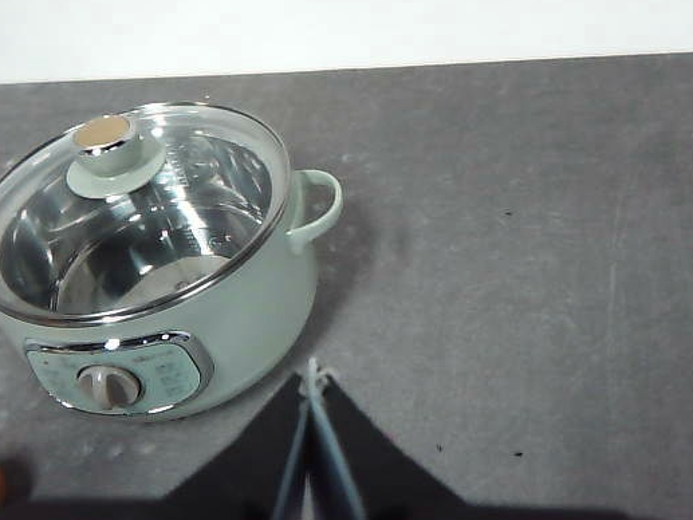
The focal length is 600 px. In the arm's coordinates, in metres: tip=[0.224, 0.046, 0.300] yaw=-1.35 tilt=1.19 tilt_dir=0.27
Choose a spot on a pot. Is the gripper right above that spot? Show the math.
Pot: pixel (145, 318)
Going straight down, the gripper lands: below the image
Error right in the image ≈ -0.120 m
Error up in the image ≈ 0.164 m
Image right, in the arm's axes = (cos(yaw), sin(yaw)) = (cos(-1.35), sin(-1.35)) = (0.219, -0.976)
Image up, in the arm's axes = (-sin(yaw), cos(yaw)) = (0.976, 0.219)
Move = error right × image right + error up × image up = -0.120 × (0.219, -0.976) + 0.164 × (0.976, 0.219) = (0.134, 0.153) m
Target = tip + move = (0.224, 0.046) + (0.134, 0.153) = (0.358, 0.199) m
Distance to move = √(0.134² + 0.153²) = 0.203 m
Lined up (within 0.02 m)? 0.203 ≥ 0.02, so no
